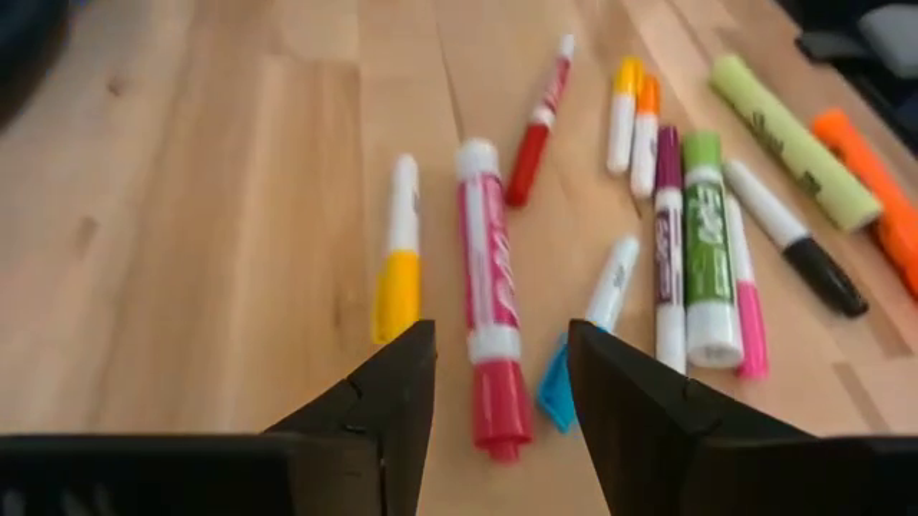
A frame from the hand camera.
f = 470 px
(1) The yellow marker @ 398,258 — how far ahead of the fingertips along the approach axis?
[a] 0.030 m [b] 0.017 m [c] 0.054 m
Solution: c
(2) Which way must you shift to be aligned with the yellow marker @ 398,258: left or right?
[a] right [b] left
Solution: b
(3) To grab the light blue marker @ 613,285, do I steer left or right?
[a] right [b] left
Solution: a
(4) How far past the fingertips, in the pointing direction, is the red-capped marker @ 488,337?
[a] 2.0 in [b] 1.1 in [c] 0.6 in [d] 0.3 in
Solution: b
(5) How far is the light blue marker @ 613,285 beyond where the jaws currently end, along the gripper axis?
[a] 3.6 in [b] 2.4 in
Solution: b
